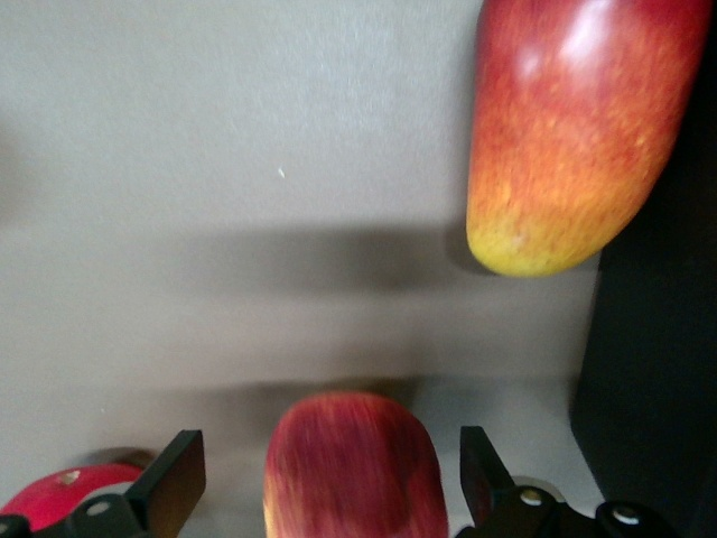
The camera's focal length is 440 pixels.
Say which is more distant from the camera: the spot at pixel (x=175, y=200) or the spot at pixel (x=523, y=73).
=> The spot at pixel (x=175, y=200).
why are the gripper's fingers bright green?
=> they're actually black, not green.
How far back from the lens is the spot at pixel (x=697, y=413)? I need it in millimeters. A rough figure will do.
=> That's 115 mm.
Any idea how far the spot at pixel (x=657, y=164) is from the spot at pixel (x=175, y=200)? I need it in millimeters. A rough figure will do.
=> The distance is about 174 mm.
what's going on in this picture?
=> a black gripper is over a plain grey surface with a few reddish, fruit-like objects on it, and there's a black object along the right side.
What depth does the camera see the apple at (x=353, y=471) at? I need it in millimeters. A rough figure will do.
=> It's about 137 mm away.
